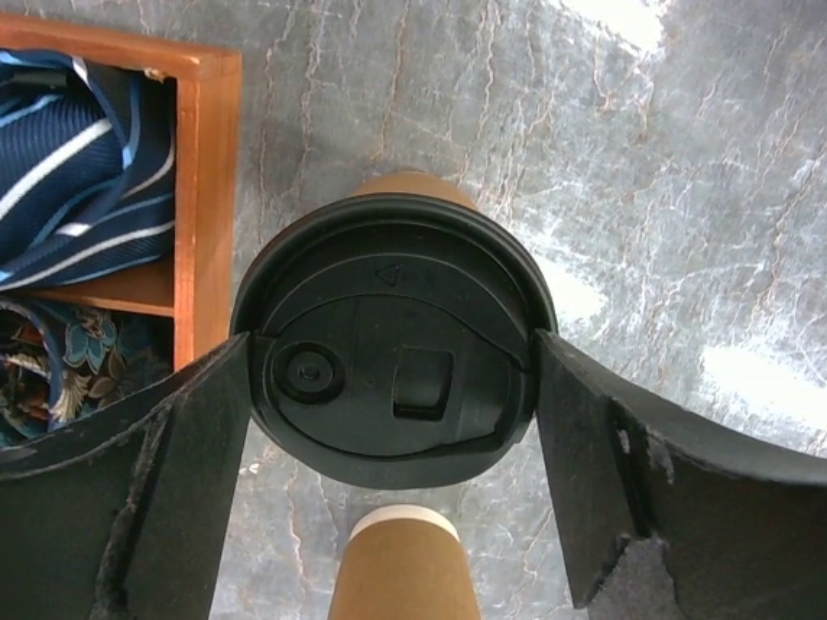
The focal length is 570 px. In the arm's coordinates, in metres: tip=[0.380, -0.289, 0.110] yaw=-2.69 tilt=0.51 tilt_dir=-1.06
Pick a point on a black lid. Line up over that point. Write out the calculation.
Black lid: pixel (393, 308)
Where the gripper would land: (394, 345)
Error right in the picture ≈ 0.001 m
Error up in the picture ≈ 0.015 m
Picture right, in the arm's axes = (cos(yaw), sin(yaw)) = (cos(-2.69), sin(-2.69)) = (-0.900, -0.436)
Picture up, in the arm's axes = (-sin(yaw), cos(yaw)) = (0.436, -0.900)
Move = error right * picture right + error up * picture up = 0.001 * (-0.900, -0.436) + 0.015 * (0.436, -0.900) = (0.006, -0.014) m
New position = tip + move = (0.380, -0.289) + (0.006, -0.014) = (0.386, -0.303) m
Length of the move = sqrt(0.006^2 + (-0.014)^2) = 0.015 m
Lined up already (within 0.02 m)? 0.015 < 0.02, so yes
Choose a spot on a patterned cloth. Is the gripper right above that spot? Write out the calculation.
Patterned cloth: pixel (52, 143)
Where the gripper would land: (394, 345)
Error right in the picture ≈ -0.101 m
Error up in the picture ≈ 0.049 m
Picture right, in the arm's axes = (cos(yaw), sin(yaw)) = (cos(-2.69), sin(-2.69)) = (-0.900, -0.436)
Picture up, in the arm's axes = (-sin(yaw), cos(yaw)) = (0.436, -0.900)
Move = error right * picture right + error up * picture up = -0.101 * (-0.900, -0.436) + 0.049 * (0.436, -0.900) = (0.112, 0.000) m
New position = tip + move = (0.380, -0.289) + (0.112, 0.000) = (0.492, -0.289) m
Length of the move = sqrt(0.112^2 + 0.000^2) = 0.112 m
Lined up (within 0.02 m)? 0.112 >= 0.02, so no
